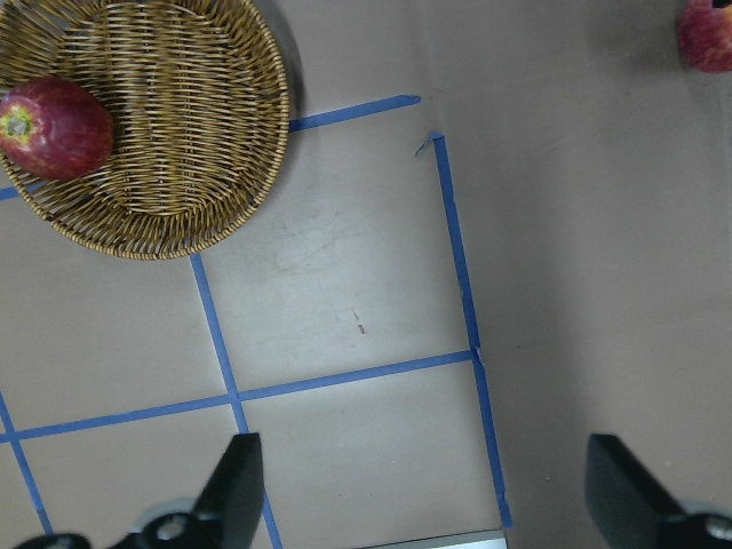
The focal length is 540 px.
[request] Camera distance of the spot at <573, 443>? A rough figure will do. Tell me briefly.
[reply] About 519 millimetres.
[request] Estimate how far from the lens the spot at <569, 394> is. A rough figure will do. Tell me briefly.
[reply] Looks like 508 millimetres.
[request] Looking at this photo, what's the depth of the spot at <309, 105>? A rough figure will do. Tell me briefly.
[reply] 455 millimetres from the camera.
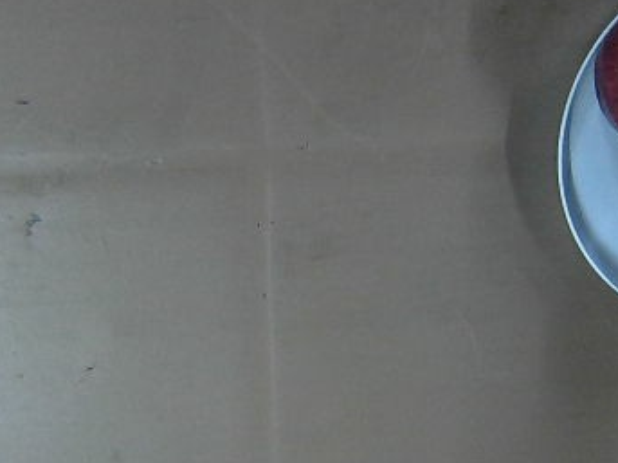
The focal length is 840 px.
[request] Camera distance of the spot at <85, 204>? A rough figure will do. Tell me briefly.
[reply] About 414 millimetres.
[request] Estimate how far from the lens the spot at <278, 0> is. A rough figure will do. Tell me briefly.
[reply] Looks like 410 millimetres.
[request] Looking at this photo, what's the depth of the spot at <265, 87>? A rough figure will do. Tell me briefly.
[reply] 416 millimetres from the camera.
